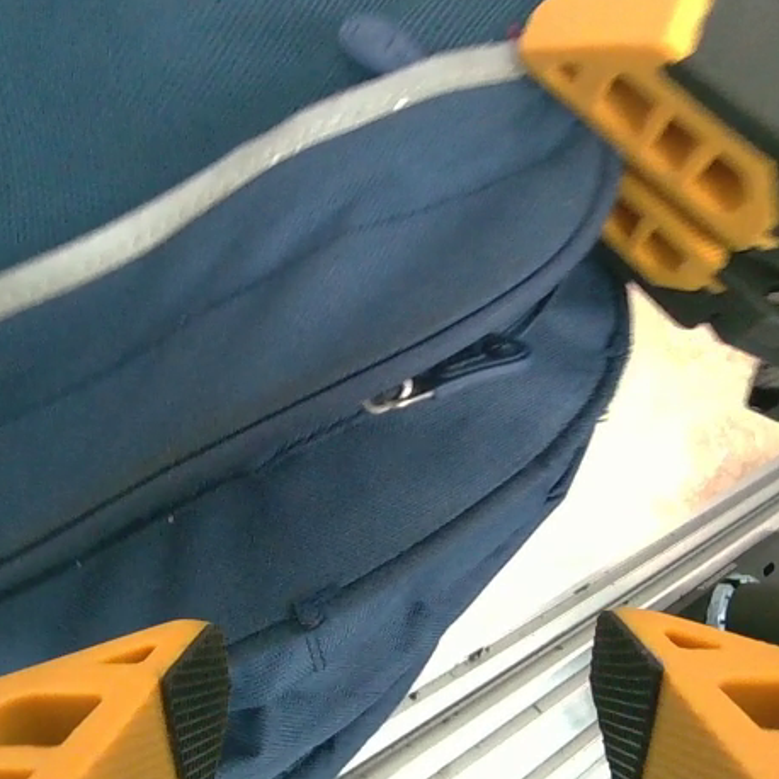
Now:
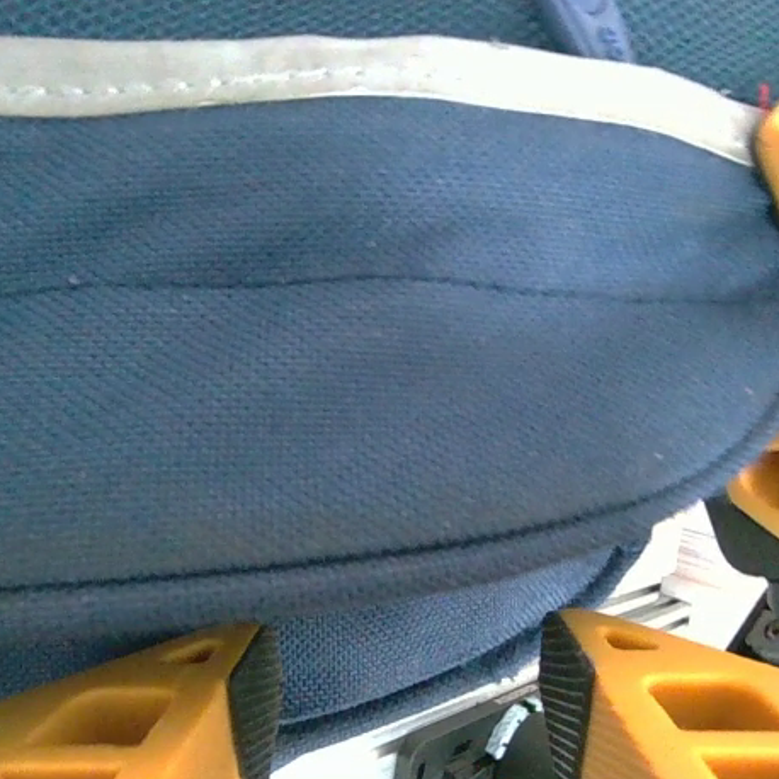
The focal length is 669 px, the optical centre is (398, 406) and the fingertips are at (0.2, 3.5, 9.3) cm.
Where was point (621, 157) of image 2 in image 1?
[431, 115]
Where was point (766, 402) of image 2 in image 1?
[585, 204]
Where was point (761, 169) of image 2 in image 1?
[528, 75]
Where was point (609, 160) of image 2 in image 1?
[424, 120]
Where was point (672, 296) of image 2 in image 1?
[507, 173]
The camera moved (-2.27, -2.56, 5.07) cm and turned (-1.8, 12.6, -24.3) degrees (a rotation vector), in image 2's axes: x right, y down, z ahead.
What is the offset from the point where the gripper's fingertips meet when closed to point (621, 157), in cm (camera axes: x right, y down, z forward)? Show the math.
In image 1: (431, 115)
Lens distortion: small
With the camera's turn undone = (431, 115) rotated by (1.8, -12.6, 24.3) degrees = (410, 101)
Shift in x = 410 - 621 = -211 px
Pixels from centre = 410 - 398 = 12 px
Depth = (focal length · move right - pixels from centre · move ahead) / shift = (669 · (-2.27) - 12 · 5.07) / (-211) = (-1518.63 - 60.84) / (-211) = -1579.47 / (-211) = 7.5 cm
Right of the camera = (x - centre x) · depth / focal length = (621 - 398) · 7.5 / 669 = 2.5 cm
Down from the camera = (y - centre y) · depth / focal length = (157 - 406) · 7.5 / 669 = -2.8 cm
Offset = (right, down, depth) - fingertips = (2.5, -2.8, 7.5) - (0.2, 3.5, 9.3) = (2.3, -6.3, -1.8) cm
Between the fingers? no
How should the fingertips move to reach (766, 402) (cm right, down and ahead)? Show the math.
In image 1: (585, 204)
Lens distortion: small
With the camera's turn undone = (585, 204) rotated by (1.8, -12.6, 24.3) degrees = (506, 253)
Shift in x = 506 - 766 = -260 px
Pixels from centre = 506 - 398 = 108 px
Depth = (focal length · move right - pixels from centre · move ahead) / shift = (669 · (-2.27) - 108 · 5.07) / (-260) = (-1518.63 - 547.56) / (-260) = -2066.19 / (-260) = 7.9 cm
Right of the camera = (x - centre x) · depth / focal length = (766 - 398) · 7.9 / 669 = 4.3 cm
Down from the camera = (y - centre y) · depth / focal length = (402 - 406) · 7.9 / 669 = 0.0 cm
Offset = (right, down, depth) - fingertips = (4.3, 0.0, 7.9) - (0.2, 3.5, 9.3) = (4.1, -3.5, -1.4) cm
Between the fingers? no
